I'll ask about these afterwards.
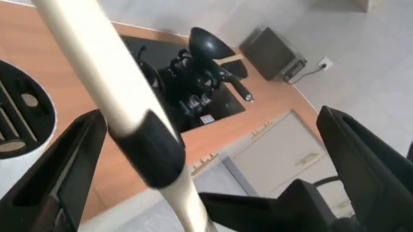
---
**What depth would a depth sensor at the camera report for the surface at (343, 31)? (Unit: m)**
~2.02 m

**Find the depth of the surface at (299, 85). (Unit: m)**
~2.07 m

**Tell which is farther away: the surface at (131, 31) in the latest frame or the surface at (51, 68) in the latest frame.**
the surface at (131, 31) in the latest frame

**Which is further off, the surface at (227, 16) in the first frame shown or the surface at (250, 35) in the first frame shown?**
the surface at (250, 35) in the first frame shown

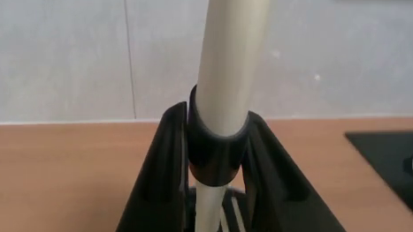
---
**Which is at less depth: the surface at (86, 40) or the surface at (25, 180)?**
the surface at (25, 180)

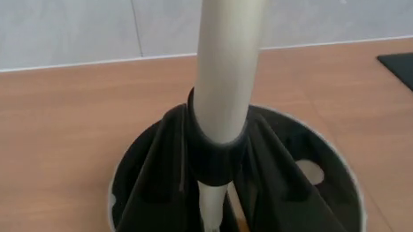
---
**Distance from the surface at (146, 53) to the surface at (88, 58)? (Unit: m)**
~0.14 m

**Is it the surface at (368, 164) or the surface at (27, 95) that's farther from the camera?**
the surface at (27, 95)

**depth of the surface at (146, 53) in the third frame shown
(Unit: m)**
~0.68 m

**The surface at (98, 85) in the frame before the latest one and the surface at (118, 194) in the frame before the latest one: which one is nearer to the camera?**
the surface at (118, 194) in the frame before the latest one

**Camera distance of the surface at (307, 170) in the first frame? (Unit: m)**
~1.77 m

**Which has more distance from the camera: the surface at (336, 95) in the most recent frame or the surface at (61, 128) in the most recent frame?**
the surface at (336, 95) in the most recent frame

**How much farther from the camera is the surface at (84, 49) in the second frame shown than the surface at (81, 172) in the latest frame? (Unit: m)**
0.21 m

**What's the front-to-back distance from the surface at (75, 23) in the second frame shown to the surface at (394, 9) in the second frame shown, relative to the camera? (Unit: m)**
~0.10 m

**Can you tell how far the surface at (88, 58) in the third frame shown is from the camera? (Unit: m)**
~0.66 m

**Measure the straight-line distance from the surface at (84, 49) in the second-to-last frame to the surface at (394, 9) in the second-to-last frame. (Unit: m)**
~0.70 m

